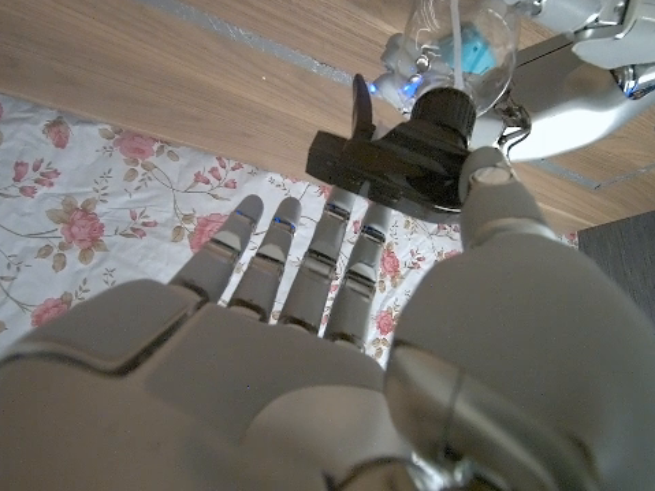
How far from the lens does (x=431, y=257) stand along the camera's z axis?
752 mm

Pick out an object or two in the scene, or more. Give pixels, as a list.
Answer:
- bottle [466,41]

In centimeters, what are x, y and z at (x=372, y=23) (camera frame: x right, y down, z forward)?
(4.7, -21.6, 33.0)

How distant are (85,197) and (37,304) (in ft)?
0.53

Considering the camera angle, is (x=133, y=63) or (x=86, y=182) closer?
(x=133, y=63)

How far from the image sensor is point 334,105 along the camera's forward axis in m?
0.44

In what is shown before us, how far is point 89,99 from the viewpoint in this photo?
44.3 cm

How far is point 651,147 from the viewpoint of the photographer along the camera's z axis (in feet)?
1.61

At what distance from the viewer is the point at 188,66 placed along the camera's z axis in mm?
386

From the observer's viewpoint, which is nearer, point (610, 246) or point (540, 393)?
point (540, 393)

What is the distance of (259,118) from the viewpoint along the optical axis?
470 millimetres

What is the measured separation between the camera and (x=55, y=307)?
0.43m

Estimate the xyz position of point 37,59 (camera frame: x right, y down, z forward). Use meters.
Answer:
(-0.366, -0.216, 0.383)

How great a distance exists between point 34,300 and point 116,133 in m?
0.27

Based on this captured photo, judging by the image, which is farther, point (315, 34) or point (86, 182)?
point (86, 182)

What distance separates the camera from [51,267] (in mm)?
439

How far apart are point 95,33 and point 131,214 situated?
0.24 meters

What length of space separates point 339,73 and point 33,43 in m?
0.37
